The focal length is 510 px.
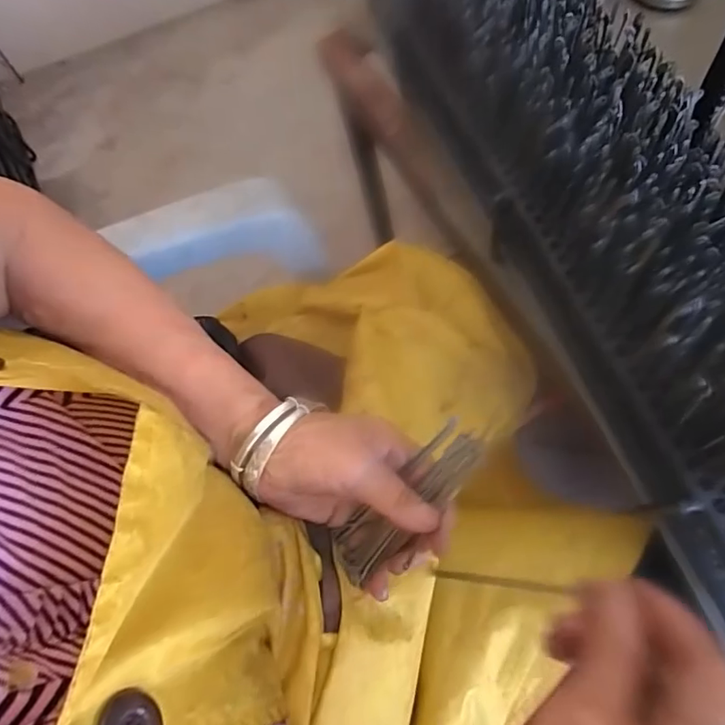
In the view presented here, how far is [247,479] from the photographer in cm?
29.0

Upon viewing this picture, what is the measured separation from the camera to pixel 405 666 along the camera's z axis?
308mm

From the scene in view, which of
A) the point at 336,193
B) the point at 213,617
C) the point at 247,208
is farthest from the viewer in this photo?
the point at 336,193

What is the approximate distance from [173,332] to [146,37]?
4.462 ft

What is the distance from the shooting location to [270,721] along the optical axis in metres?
0.238

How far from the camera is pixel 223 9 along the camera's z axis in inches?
51.97

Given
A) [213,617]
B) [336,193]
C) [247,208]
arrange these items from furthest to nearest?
[336,193] > [247,208] > [213,617]

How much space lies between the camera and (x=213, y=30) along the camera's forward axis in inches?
52.10

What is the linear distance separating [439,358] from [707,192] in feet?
0.726

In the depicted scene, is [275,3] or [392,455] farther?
[275,3]

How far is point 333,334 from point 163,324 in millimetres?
145

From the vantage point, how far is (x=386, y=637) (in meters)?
0.303

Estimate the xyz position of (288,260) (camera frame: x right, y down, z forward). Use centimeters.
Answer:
(-5.8, -9.0, 44.6)

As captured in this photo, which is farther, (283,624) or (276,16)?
(276,16)

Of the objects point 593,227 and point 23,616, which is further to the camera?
point 593,227

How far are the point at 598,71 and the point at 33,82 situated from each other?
1471 mm

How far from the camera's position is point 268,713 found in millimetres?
240

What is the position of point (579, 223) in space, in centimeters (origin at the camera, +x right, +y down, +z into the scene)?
(13.9, -8.8, 30.0)

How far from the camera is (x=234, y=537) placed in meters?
0.271

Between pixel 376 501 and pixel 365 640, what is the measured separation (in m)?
0.083

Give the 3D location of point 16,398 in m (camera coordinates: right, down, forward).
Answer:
(-0.144, 0.014, 0.243)

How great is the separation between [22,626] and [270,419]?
0.415 ft

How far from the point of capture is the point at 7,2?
52.43 inches
